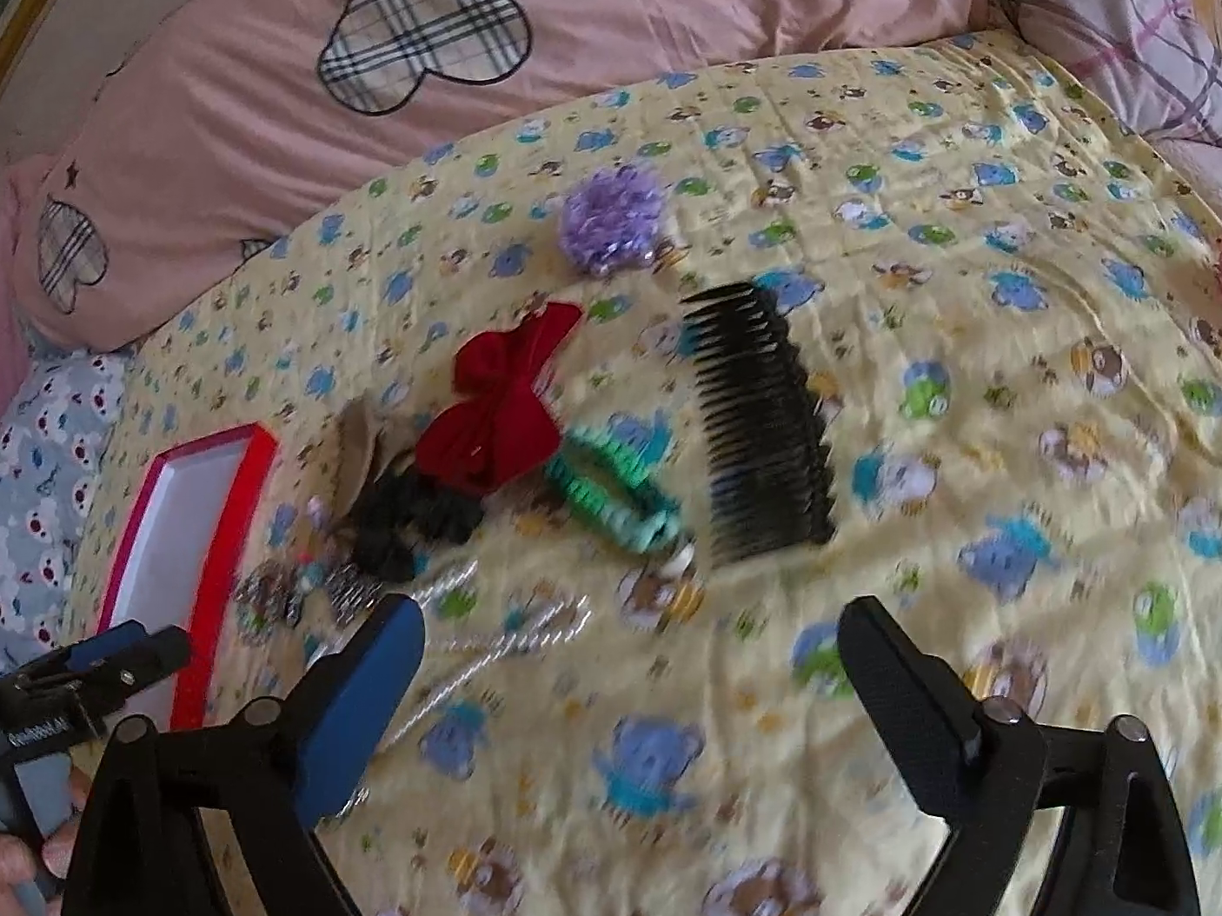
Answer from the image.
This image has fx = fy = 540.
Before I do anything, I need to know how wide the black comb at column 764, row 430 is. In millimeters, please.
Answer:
47 mm
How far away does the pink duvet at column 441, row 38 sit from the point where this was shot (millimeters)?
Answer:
374 mm
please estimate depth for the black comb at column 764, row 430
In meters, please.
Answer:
0.212 m
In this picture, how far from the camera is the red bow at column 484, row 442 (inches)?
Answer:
9.4 in
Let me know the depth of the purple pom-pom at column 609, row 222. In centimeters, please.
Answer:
29.4 cm
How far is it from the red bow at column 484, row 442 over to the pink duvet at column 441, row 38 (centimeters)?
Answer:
42.2 cm
